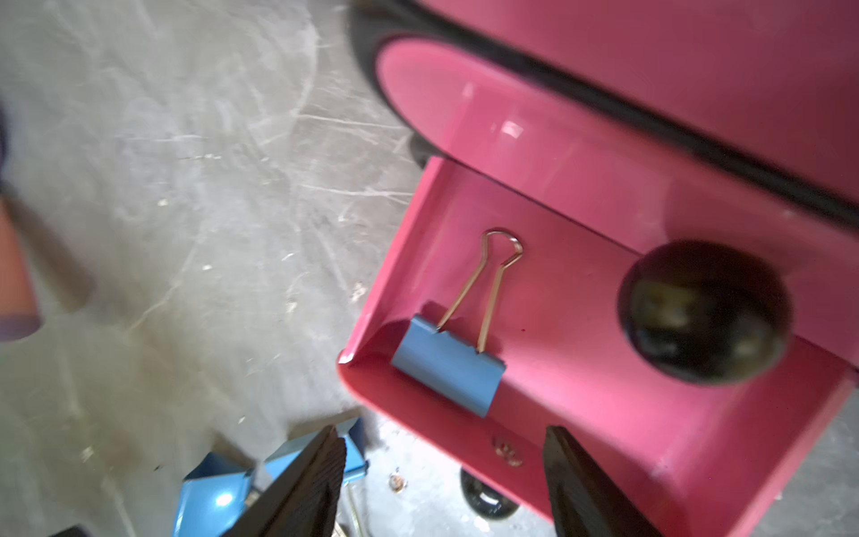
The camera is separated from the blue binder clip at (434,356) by 15.1 cm.
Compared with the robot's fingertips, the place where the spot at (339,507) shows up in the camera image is lower.
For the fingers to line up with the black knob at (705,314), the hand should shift 5.2 cm right.
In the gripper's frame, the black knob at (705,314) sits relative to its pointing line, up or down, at 5.4 cm up.
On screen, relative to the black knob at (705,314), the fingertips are lower.
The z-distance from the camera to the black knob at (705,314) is 5.9 cm.
